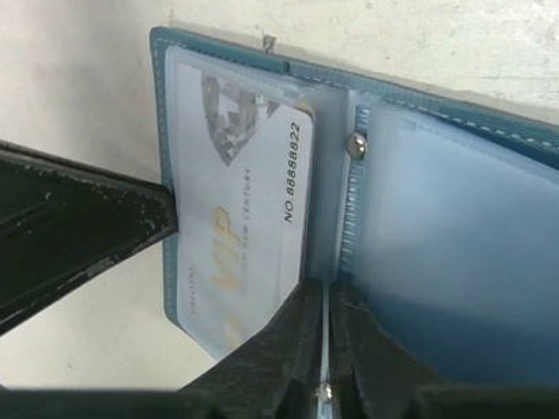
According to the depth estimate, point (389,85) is 0.13 metres from the camera.
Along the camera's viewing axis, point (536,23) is 0.10 metres out.
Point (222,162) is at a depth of 0.16 metres.
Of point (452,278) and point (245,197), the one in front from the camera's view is point (452,278).
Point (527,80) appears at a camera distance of 0.11 metres.
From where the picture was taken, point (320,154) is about 0.13 metres away.
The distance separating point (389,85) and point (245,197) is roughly 0.05 metres.
